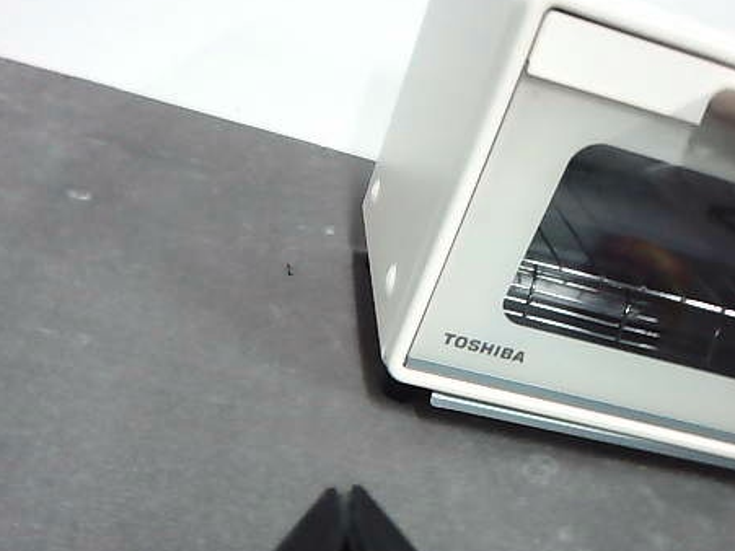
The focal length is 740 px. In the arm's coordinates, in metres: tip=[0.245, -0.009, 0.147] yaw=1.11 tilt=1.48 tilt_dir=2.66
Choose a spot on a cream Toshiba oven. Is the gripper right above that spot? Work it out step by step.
Cream Toshiba oven: at (517, 255)
Going straight down, the gripper lands: below the image
Offset right in the image ≈ 0.079 m
Offset up in the image ≈ 0.208 m
Image right, in the arm's axes = (cos(yaw), sin(yaw)) = (cos(1.11), sin(1.11)) = (0.445, 0.896)
Image up, in the arm's axes = (-sin(yaw), cos(yaw)) = (-0.896, 0.445)
Move = offset right × image right + offset up × image up = 0.079 × (0.445, 0.896) + 0.208 × (-0.896, 0.445) = (-0.151, 0.163) m
New position = tip + move = (0.245, -0.009) + (-0.151, 0.163) = (0.094, 0.154) m
Distance to move = √((-0.151)² + 0.163²) = 0.222 m
Lined up (within 0.02 m)? 0.222 ≥ 0.02, so no
